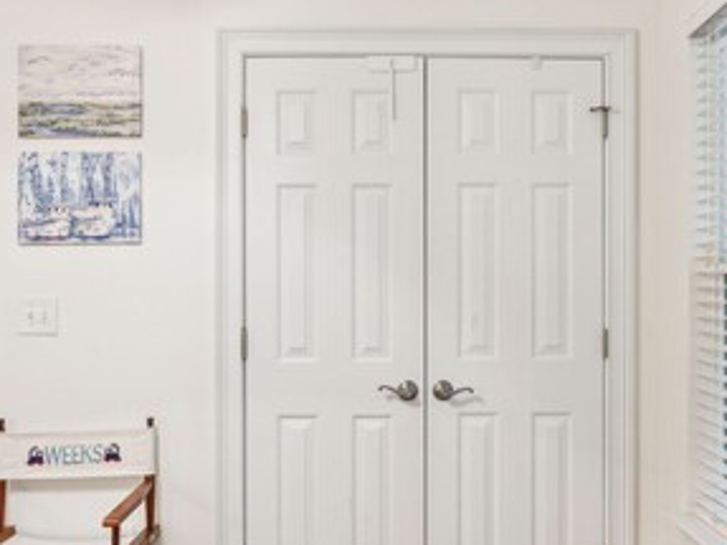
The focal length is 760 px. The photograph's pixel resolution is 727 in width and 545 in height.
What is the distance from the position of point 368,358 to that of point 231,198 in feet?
2.36

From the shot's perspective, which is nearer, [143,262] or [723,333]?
[723,333]

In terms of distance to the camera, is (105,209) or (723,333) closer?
(723,333)

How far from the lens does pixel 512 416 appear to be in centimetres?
260

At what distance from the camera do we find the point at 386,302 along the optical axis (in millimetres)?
2633

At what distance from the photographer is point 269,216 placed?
105 inches

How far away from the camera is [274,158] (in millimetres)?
2671

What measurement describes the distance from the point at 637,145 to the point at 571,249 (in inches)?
16.7

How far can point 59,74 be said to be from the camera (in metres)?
2.71

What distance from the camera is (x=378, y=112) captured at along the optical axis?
8.68ft

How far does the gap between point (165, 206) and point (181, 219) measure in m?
0.07

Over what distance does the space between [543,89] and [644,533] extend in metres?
1.58

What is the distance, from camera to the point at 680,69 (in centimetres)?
244

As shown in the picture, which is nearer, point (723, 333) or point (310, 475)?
point (723, 333)

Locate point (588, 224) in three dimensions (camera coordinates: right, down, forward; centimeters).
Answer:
(79, -17, 259)

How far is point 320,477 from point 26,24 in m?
1.85

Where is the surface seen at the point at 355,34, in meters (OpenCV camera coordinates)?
(-0.02, -0.82, 2.66)

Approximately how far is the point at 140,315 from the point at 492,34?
1.55 meters

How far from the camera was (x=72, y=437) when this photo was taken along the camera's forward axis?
8.73 feet

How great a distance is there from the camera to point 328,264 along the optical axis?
2.65 m

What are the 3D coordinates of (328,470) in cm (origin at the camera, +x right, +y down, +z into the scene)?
(-11, 69, 264)
